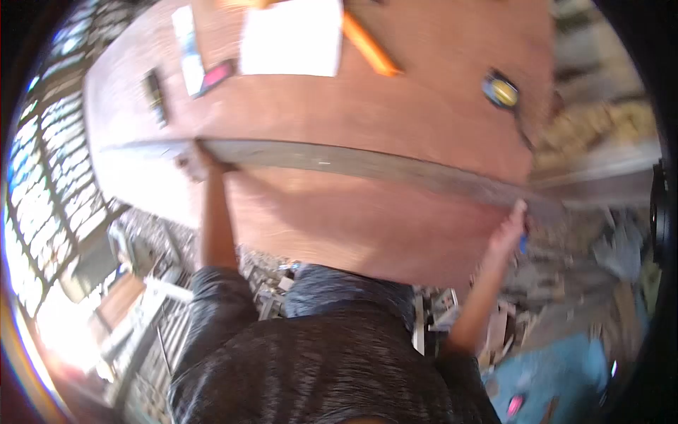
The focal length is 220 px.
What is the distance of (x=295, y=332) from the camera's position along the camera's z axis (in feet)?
0.788

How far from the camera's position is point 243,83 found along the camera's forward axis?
35.2cm

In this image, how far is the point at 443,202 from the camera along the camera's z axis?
397 mm

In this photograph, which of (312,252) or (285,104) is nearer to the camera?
(285,104)

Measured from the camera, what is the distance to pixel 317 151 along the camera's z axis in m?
0.403

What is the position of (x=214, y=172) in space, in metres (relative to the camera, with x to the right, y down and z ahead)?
(-0.276, -0.094, 0.427)

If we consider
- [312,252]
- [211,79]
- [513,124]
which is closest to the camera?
[513,124]

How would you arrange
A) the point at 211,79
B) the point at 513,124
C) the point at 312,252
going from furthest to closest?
the point at 312,252 > the point at 211,79 > the point at 513,124

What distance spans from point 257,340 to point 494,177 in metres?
0.471

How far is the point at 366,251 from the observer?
51.8 centimetres

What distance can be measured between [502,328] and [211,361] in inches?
84.35

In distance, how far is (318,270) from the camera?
0.578 metres

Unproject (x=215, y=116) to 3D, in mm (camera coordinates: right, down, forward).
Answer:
(-271, -218, 394)

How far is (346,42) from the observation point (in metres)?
0.279

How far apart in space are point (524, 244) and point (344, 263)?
1.435ft

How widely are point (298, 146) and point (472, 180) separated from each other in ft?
1.133

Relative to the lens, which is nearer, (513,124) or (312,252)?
(513,124)

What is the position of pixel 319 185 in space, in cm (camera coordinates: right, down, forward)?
(-3.5, -6.0, 45.0)

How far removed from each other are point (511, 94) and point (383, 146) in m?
0.258

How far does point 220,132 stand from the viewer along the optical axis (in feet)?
1.339

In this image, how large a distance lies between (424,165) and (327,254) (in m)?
0.322

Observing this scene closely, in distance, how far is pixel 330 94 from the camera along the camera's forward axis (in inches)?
13.48
